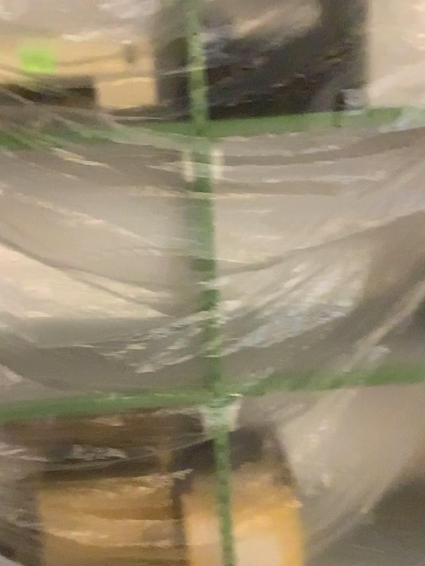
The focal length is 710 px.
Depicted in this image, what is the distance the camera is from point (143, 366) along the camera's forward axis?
1712mm

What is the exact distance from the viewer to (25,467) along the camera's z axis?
1.76 m

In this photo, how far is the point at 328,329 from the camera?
1797mm

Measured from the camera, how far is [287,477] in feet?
5.81

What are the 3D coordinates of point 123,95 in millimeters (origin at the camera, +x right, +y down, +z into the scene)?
(-203, -427, 1634)

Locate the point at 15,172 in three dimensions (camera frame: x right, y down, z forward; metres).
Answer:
(-0.44, -0.25, 1.61)

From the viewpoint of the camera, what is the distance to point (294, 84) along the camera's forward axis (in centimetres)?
166

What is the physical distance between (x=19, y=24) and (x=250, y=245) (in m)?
0.68

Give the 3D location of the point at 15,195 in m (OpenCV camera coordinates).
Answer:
(-0.44, -0.20, 1.60)

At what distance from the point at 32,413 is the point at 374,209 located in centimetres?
97

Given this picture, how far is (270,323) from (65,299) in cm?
50

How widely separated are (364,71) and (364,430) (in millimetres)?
868

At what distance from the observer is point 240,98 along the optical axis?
5.55ft

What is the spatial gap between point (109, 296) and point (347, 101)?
723 millimetres

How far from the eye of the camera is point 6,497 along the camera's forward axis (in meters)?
1.77

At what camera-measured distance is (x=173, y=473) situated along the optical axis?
180 cm

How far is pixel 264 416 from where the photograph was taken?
5.92ft
